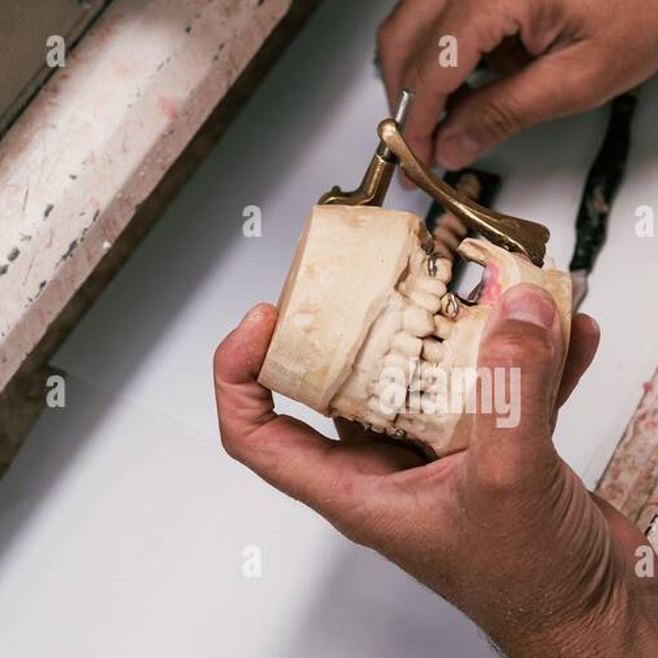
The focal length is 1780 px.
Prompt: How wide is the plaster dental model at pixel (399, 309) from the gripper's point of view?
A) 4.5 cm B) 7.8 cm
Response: B

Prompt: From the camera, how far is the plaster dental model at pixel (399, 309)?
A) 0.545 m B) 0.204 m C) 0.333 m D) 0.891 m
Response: A

